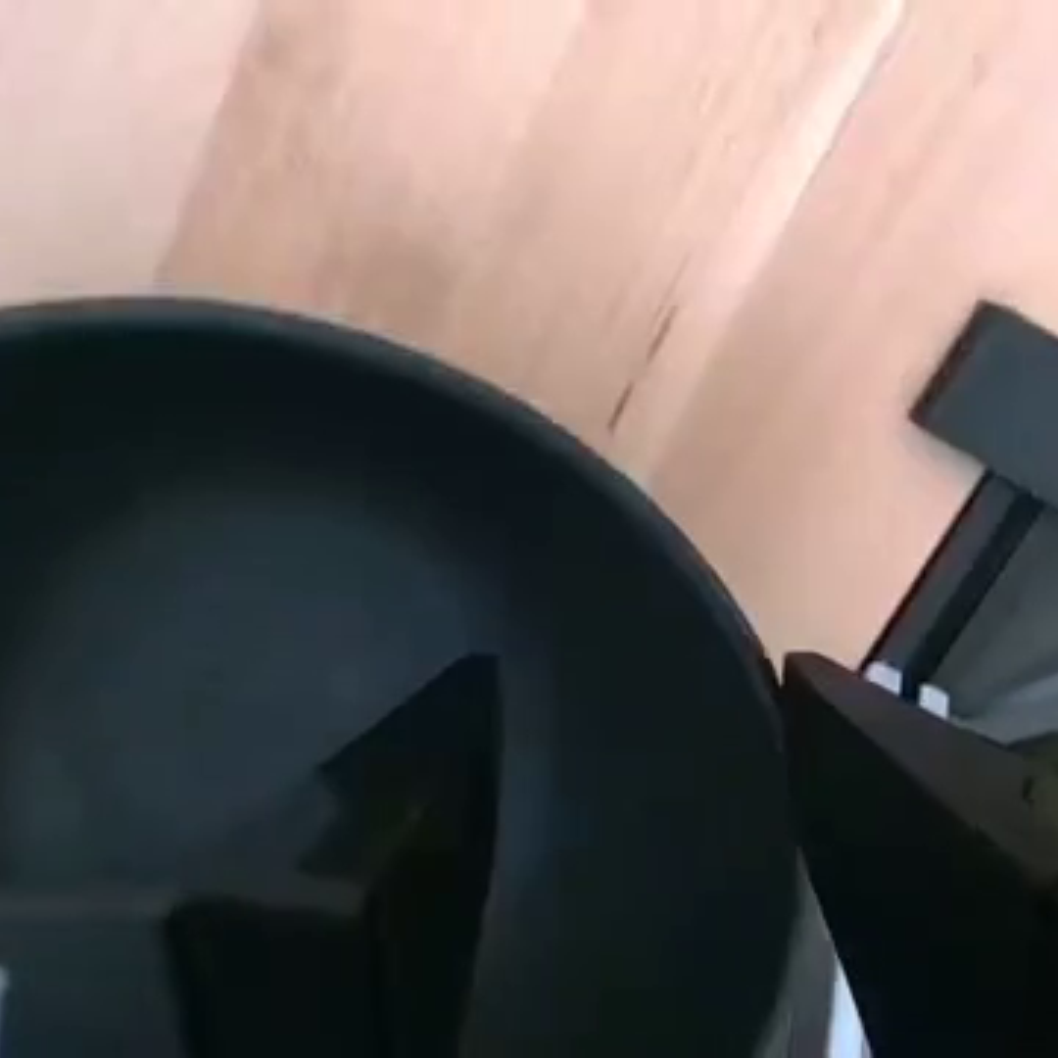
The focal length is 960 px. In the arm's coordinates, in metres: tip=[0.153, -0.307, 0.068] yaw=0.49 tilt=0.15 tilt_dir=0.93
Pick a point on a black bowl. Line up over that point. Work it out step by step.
Black bowl: pixel (116, 615)
Spot straight below the gripper: (603, 611)
Error right in the picture ≈ -0.075 m
Error up in the picture ≈ -0.004 m
Picture right, in the arm's axes = (cos(yaw), sin(yaw)) = (cos(0.49), sin(0.49)) = (0.882, 0.471)
Picture up, in the arm's axes = (-sin(yaw), cos(yaw)) = (-0.471, 0.882)
Move = error right × picture right + error up × picture up = -0.075 × (0.882, 0.471) + (-0.004) × (-0.471, 0.882) = (-0.064, -0.039) m
Target = tip + move = (0.153, -0.307) + (-0.064, -0.039) = (0.089, -0.346) m
Distance to move = √((-0.064)² + (-0.039)²) = 0.075 m
Lined up to begin with (within 0.02 m)? 0.075 ≥ 0.02, so no
